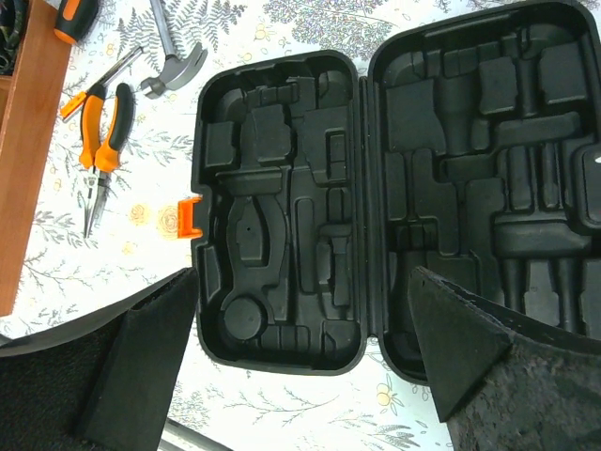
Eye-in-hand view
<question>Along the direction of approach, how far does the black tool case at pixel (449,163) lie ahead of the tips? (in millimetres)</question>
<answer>132</answer>
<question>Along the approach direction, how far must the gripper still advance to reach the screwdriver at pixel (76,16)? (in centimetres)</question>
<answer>34.2</answer>
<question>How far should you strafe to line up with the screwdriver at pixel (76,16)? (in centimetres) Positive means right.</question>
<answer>-24.4</answer>
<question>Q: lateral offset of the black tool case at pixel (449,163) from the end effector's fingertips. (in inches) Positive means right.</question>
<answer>4.3</answer>
